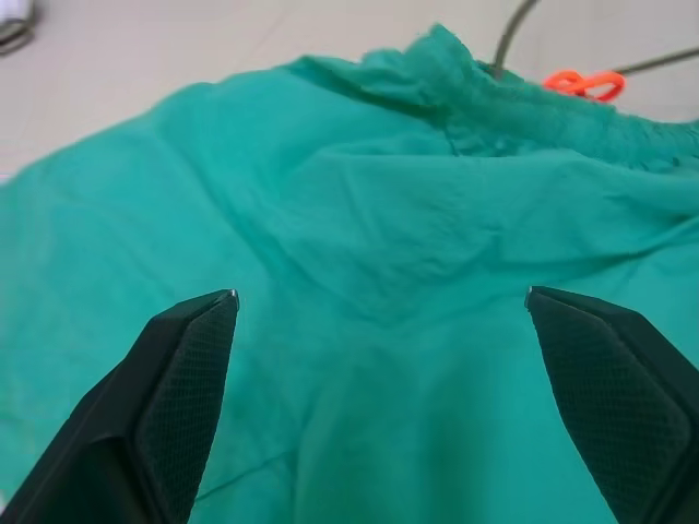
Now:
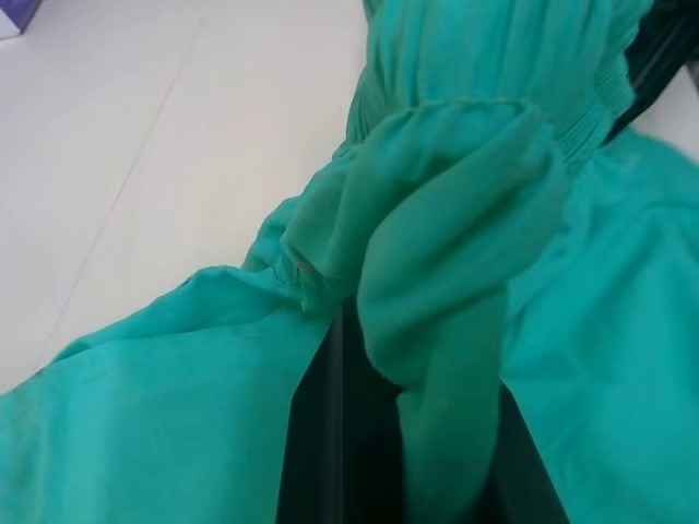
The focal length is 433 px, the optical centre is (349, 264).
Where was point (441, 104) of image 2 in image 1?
moved
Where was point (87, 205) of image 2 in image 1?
hidden
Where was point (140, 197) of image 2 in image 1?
hidden
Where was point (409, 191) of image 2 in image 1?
moved
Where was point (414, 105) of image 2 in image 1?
moved
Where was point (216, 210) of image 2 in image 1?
hidden
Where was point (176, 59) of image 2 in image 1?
out of view
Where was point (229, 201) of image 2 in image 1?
hidden
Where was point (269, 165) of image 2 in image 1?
hidden
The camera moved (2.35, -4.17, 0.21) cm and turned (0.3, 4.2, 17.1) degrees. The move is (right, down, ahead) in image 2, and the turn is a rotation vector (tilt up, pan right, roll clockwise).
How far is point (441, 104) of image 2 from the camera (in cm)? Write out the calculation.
Same point in image 1: it moved, so can't triangulate
Estimated depth ≈ 6.4 cm
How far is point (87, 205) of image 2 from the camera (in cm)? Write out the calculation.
Same point in image 1: hidden, so can't triangulate
Estimated depth ≈ 27.9 cm
